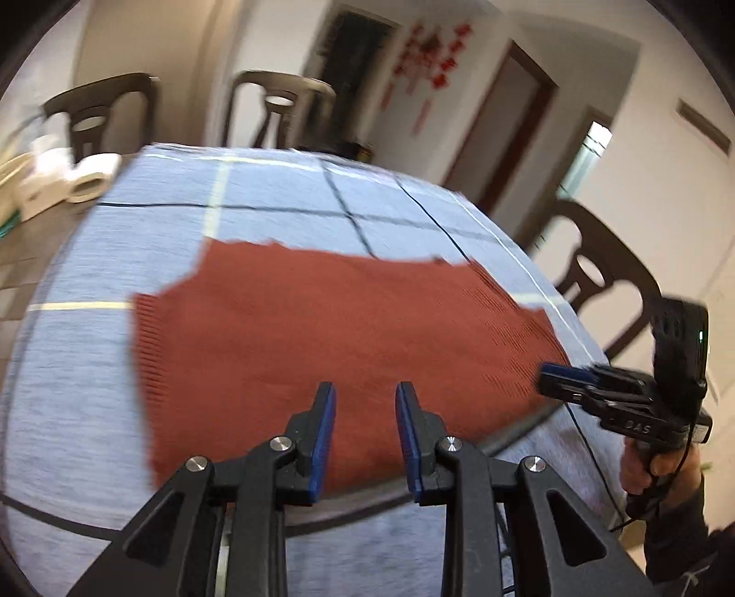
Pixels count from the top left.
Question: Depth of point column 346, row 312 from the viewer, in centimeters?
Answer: 21.7

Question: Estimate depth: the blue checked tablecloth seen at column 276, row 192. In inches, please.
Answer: 13.1

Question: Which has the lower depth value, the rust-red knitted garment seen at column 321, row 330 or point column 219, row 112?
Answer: rust-red knitted garment seen at column 321, row 330

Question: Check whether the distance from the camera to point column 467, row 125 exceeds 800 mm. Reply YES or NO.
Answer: YES

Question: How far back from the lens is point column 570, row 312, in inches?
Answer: 16.3

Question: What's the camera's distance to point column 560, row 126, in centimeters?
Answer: 176.3

